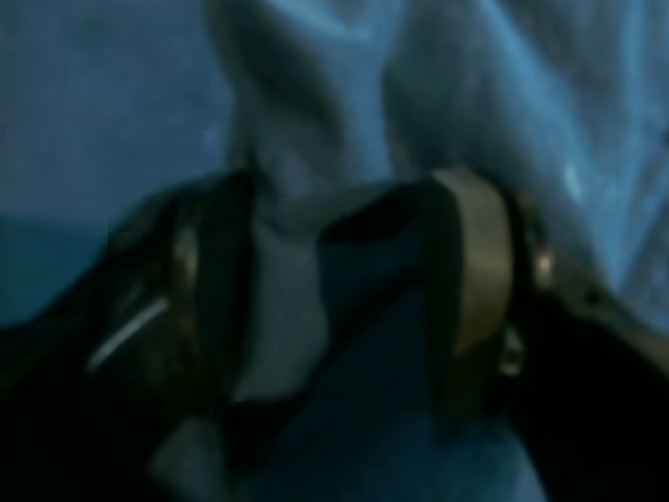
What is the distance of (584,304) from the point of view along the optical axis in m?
0.078

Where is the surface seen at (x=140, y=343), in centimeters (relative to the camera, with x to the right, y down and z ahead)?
(-2.6, 1.3, 7.9)

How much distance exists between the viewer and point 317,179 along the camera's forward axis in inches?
4.65

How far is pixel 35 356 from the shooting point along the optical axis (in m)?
0.069

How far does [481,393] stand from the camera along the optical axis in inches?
3.56

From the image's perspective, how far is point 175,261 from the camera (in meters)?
0.085

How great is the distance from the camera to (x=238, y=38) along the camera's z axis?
4.40 inches

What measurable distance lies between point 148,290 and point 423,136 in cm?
7.1

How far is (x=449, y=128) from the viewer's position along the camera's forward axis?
0.126 m

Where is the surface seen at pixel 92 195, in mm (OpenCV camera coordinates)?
(-41, -9, 98)

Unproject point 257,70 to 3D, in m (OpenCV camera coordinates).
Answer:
(-0.015, -0.036, 0.113)

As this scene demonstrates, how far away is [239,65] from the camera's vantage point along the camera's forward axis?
0.113 metres

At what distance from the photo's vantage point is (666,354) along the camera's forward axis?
0.219 feet

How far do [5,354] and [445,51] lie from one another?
0.100 meters
